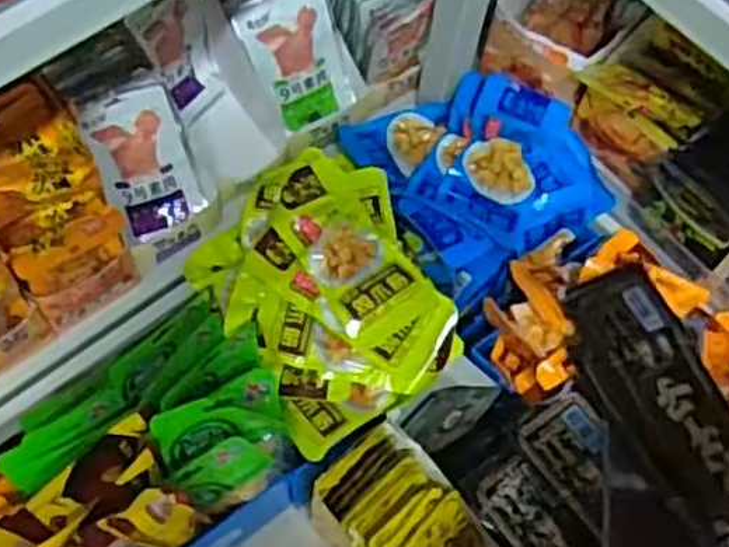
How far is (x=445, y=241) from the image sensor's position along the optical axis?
0.739m

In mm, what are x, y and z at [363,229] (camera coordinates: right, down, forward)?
(-1, -34, 714)

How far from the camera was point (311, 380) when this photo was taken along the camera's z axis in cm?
71.9

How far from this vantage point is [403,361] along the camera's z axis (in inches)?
27.65

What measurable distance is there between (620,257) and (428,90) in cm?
20.8

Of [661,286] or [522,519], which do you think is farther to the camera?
[661,286]

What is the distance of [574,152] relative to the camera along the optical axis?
0.765 m

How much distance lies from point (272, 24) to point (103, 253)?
215 mm

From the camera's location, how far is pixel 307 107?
77.3 centimetres

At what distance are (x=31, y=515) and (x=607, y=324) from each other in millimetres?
439

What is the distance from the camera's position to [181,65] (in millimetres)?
755

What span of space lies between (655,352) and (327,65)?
0.340 m

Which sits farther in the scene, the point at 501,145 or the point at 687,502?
the point at 501,145

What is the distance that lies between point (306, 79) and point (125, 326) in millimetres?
244

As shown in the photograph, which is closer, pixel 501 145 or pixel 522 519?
pixel 522 519

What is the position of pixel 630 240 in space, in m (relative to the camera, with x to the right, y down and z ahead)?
(0.219, -0.027, 0.778)

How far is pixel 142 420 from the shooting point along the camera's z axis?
65.7 cm

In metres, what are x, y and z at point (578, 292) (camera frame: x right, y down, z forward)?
(0.163, 0.014, 0.721)

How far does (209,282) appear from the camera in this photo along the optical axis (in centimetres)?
71.3

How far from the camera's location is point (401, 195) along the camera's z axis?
0.743m

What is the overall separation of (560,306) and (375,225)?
156 mm
